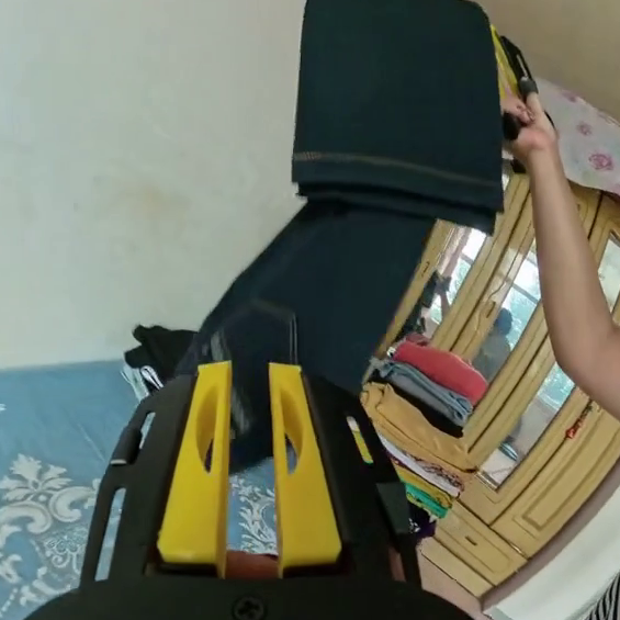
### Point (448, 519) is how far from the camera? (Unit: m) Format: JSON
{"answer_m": 1.6}

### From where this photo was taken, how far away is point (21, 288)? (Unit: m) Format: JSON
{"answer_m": 0.6}

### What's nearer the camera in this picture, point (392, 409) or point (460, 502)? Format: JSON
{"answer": "point (392, 409)"}

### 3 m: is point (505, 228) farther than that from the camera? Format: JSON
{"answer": false}

